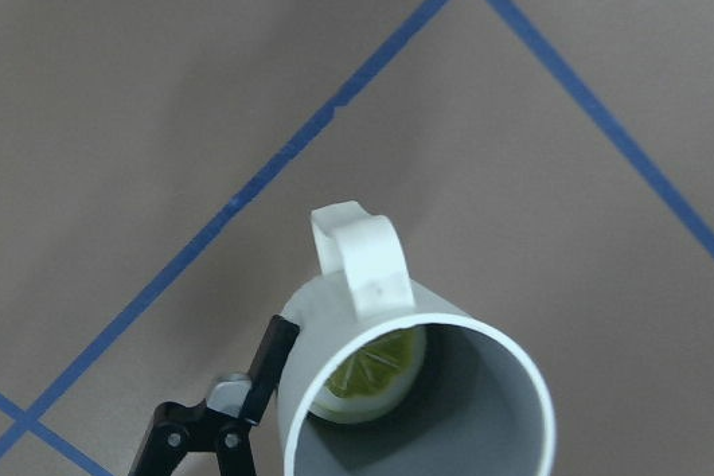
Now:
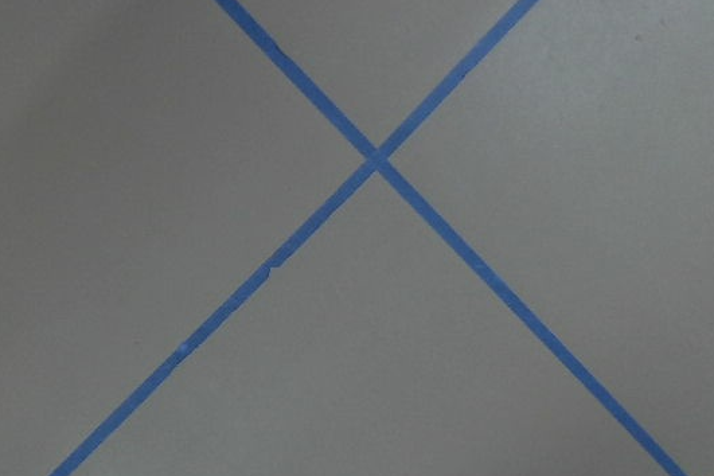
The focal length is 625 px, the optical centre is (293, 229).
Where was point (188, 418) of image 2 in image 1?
[242, 281]
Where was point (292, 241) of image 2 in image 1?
[361, 74]
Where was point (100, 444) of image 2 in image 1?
[147, 306]
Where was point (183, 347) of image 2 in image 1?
[235, 200]
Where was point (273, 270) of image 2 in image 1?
[338, 110]
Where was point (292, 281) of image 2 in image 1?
[360, 123]
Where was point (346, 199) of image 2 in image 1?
[427, 21]
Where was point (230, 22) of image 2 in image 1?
out of view
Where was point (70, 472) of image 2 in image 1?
[116, 336]
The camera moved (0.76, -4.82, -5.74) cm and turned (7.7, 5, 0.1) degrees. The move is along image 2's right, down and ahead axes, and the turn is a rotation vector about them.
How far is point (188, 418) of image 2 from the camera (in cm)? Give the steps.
In image 1: (242, 281)
Lens distortion: small
Without the rotation = (242, 281) rotated by (-7.7, -5, -0.1) degrees = (185, 368)
Disparity in y = 368 − 418 = -50 px
Pixels from centre = 368 − 229 = 139 px
Depth = (focal length × move down − pixels from centre × move ahead) ÷ disparity = (625 × (-4.82) − 139 × (-5.74)) ÷ (-50) = (-3012.5 − (-797.86)) ÷ (-50) = -2214.64 ÷ (-50) = 44.3 cm
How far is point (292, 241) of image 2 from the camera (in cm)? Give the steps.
In image 1: (361, 74)
Lens distortion: small
Without the rotation = (361, 74) rotated by (-7.7, -5, -0.1) degrees = (305, 161)
Disparity in y = 161 − 241 = -80 px
Pixels from centre = 161 − 229 = -68 px
Depth = (focal length × move down − pixels from centre × move ahead) ÷ disparity = (625 × (-4.82) − (-68) × (-5.74)) ÷ (-80) = (-3012.5 − 390.32) ÷ (-80) = -3402.82 ÷ (-80) = 42.5 cm
